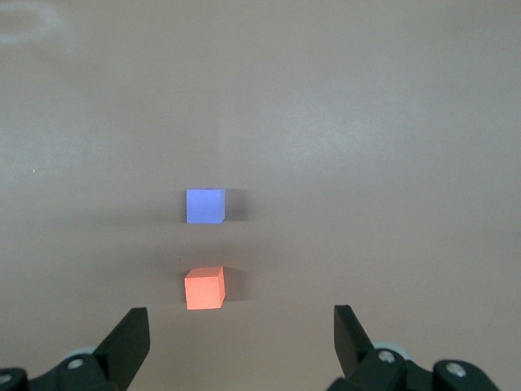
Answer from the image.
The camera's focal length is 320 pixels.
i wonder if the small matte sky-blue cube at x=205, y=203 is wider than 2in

yes

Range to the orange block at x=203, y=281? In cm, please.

57.1cm

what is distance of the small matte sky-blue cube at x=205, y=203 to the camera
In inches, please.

21.7in

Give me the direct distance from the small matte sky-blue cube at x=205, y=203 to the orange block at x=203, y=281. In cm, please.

14.4cm

